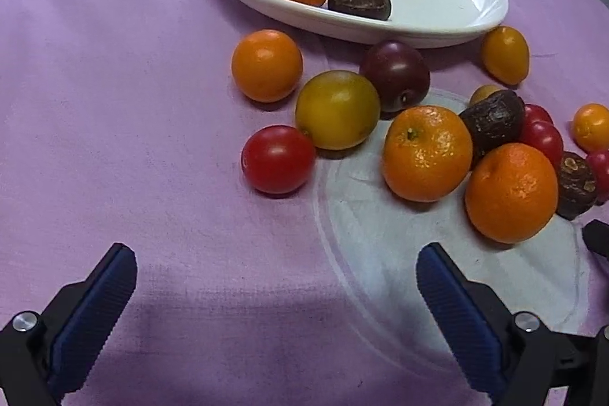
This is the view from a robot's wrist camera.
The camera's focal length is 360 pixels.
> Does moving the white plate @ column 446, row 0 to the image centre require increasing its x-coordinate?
no
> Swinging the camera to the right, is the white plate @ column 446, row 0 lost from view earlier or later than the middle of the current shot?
later
